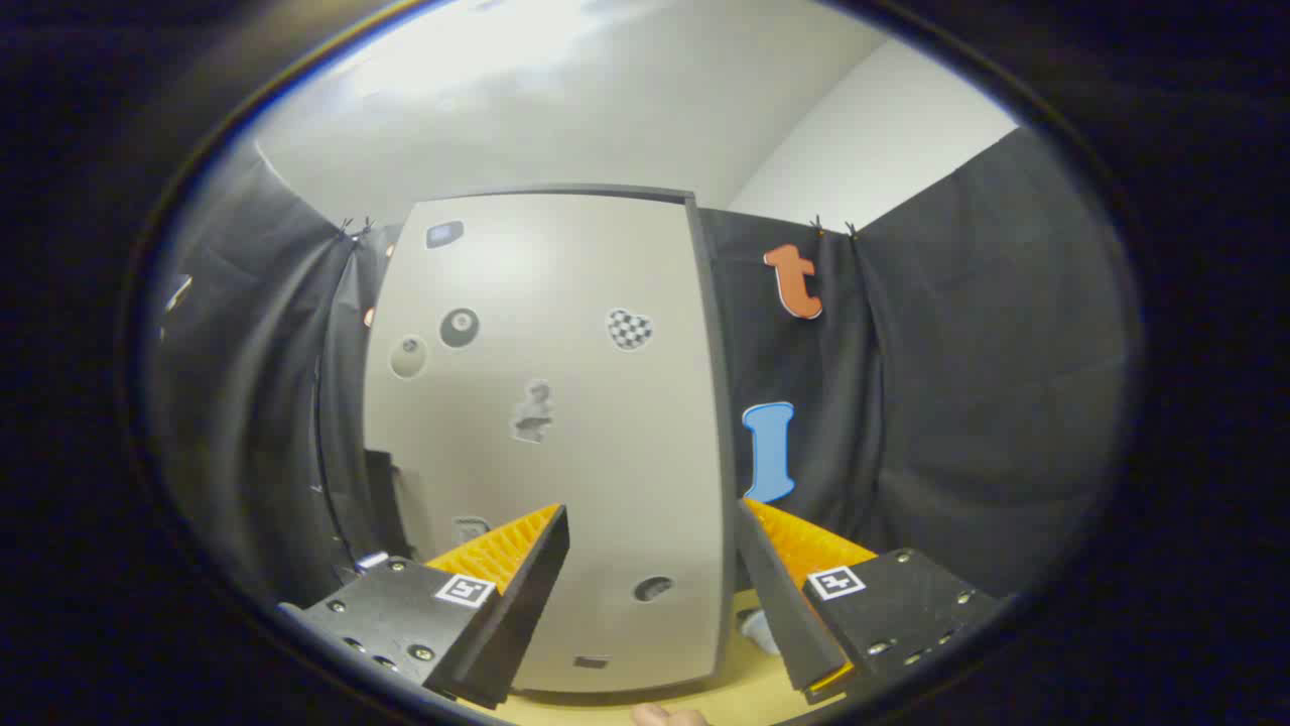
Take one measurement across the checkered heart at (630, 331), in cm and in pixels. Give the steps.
True size ≈ 5.4 cm
Opposite edges: (605, 323), (651, 338)
Apparent size = sqrt((651 - 605)^2 + (338 - 323)^2) = 48 px
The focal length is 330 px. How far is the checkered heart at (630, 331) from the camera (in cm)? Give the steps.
Depth = focal length * true size / apparent size = 330 * 5.4 / 48 = 37.1 cm
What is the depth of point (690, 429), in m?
0.34
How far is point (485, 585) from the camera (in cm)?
6.6
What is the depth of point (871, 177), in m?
0.82
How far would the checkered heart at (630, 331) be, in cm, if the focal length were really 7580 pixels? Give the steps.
Depth = focal length * true size / apparent size = 7580 * 5.4 / 48 = 852.8 cm
